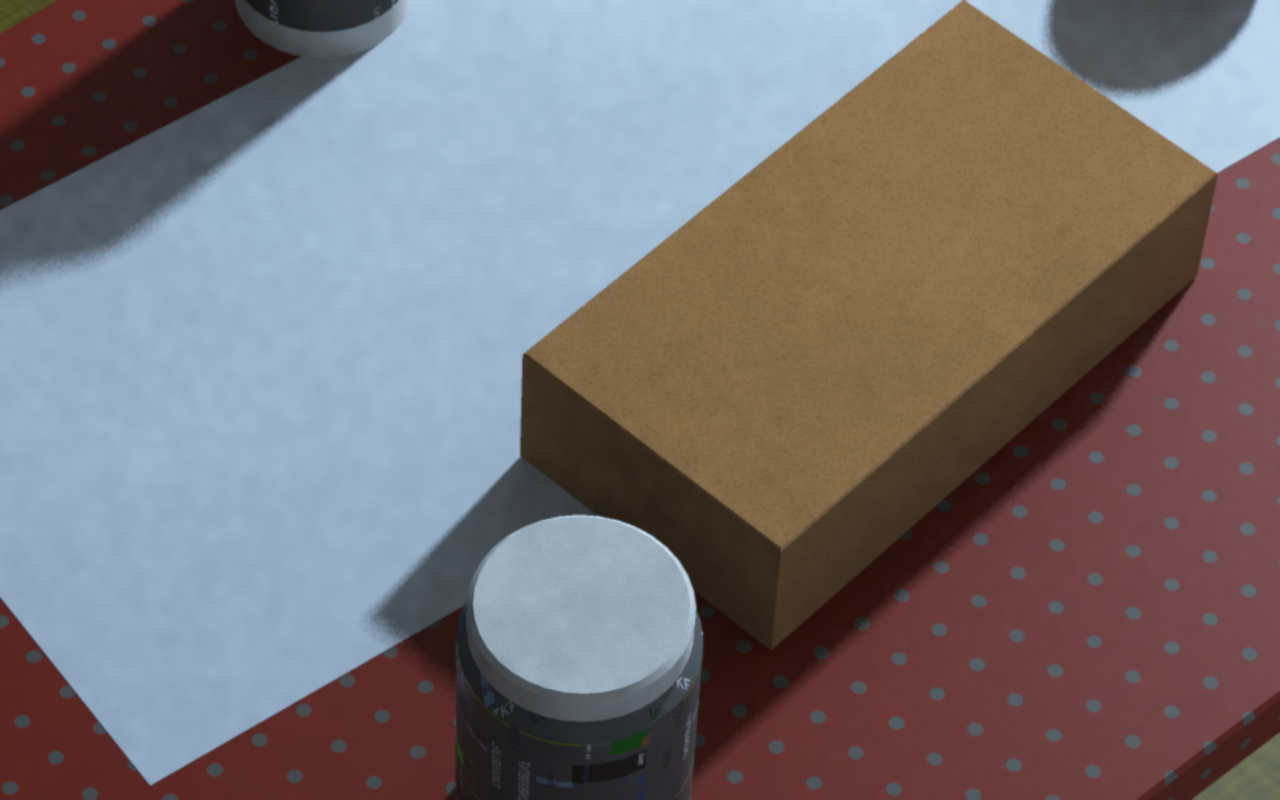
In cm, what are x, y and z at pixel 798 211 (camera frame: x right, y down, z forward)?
(5.8, -6.8, 170.0)

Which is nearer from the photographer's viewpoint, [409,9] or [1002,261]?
[1002,261]

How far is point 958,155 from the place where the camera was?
1719 millimetres

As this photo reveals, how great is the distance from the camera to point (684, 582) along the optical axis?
151.5cm

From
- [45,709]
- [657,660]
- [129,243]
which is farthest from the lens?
[129,243]

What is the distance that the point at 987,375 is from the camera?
1659 millimetres

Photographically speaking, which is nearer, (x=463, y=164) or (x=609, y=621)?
(x=609, y=621)

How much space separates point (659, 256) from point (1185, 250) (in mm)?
204

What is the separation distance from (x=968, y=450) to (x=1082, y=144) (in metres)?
0.126

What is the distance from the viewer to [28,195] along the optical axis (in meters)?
1.771

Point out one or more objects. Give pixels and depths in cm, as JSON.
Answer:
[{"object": "jar", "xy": [577, 667], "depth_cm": 149.3}]

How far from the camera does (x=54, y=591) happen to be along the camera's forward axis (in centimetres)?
165.9

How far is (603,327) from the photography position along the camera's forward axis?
1664 mm

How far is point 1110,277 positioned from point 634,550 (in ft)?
0.861

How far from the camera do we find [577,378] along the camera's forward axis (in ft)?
5.410

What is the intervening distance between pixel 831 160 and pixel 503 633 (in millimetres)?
293

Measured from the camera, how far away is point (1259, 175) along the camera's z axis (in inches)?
70.85

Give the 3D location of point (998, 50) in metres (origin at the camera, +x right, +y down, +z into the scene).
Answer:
(0.134, -0.131, 1.752)
